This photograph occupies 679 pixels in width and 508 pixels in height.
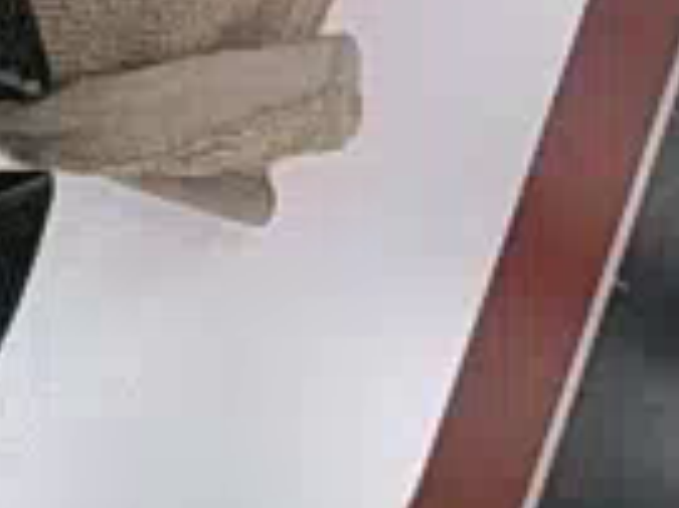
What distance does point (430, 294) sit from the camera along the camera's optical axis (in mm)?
480

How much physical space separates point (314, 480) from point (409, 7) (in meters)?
0.19

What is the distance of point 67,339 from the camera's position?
32.4 centimetres

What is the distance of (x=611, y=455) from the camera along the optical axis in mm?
3585

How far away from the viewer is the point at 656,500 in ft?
13.94

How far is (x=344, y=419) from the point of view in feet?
1.49

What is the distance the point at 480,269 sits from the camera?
51.0 centimetres

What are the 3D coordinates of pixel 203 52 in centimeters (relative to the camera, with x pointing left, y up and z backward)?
(4.0, 6.0, -32.4)

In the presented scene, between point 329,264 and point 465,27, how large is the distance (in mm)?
115

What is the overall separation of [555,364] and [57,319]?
2721 millimetres

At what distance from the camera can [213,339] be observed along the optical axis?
37.6cm

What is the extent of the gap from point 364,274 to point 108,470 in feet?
0.43

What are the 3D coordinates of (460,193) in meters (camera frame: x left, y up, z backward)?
(-0.053, 0.027, -0.479)

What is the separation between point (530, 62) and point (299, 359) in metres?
0.18

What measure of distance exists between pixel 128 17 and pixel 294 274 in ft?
0.42

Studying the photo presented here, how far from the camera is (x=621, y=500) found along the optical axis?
3.85 metres

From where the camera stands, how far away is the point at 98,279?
0.33 metres

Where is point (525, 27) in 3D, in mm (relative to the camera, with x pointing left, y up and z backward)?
(-84, 102, -483)
